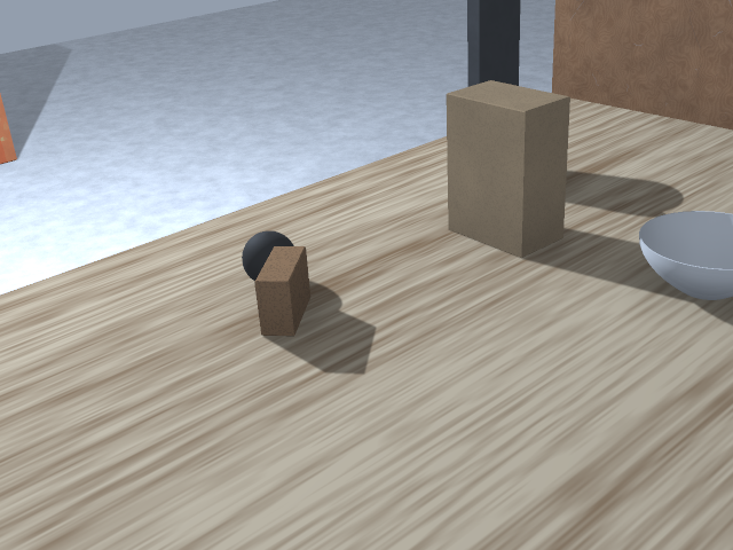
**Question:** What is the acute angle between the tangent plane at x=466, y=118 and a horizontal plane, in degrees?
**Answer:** 90 degrees

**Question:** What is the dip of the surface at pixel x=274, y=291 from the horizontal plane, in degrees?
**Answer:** 90 degrees

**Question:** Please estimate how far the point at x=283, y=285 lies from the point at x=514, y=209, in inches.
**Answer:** 8.1 inches

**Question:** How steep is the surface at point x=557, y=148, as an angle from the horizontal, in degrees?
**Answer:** 90 degrees

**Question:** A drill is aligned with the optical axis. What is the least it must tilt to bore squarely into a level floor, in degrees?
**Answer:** 63 degrees

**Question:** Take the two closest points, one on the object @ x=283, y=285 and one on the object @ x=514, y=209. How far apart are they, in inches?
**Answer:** 6.3 inches

